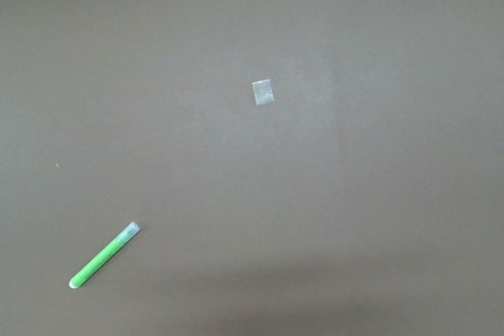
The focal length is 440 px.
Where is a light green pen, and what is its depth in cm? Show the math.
Pixel: (95, 264)
Edges: (70, 287), (137, 224)
Apparent span = sqrt((137 - 70)^2 + (287 - 224)^2) = 92 px
Actual span ≈ 13.4 cm
Distance from the camera = focal length * actual span / apparent span = 440 * 13.4 / 92 = 64.1 cm
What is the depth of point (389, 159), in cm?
56.5
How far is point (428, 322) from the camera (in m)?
0.58
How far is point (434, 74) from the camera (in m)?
0.55
